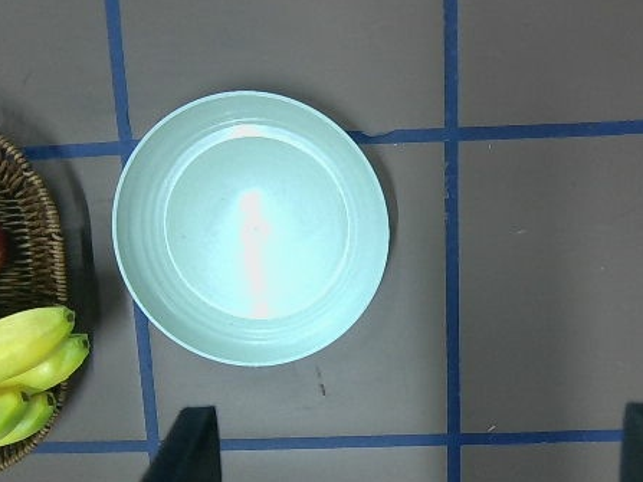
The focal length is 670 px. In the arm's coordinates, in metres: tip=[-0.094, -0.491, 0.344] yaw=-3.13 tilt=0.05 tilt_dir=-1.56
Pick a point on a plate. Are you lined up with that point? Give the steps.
Plate: at (252, 215)
Where the gripper would land: (397, 233)
Offset right in the image ≈ -0.107 m
Offset up in the image ≈ 0.016 m
Image right, in the arm's axes = (cos(yaw), sin(yaw)) = (cos(-3.13), sin(-3.13)) = (-1.000, -0.012)
Image up, in the arm's axes = (-sin(yaw), cos(yaw)) = (0.012, -1.000)
Move = offset right * image right + offset up * image up = -0.107 * (-1.000, -0.012) + 0.016 * (0.012, -1.000) = (0.107, -0.015) m
Target = tip + move = (-0.094, -0.491) + (0.107, -0.015) = (0.013, -0.506) m
Length of the move = sqrt(0.107^2 + (-0.015)^2) = 0.108 m
Lined up (within 0.02 m)? 0.108 >= 0.02, so no
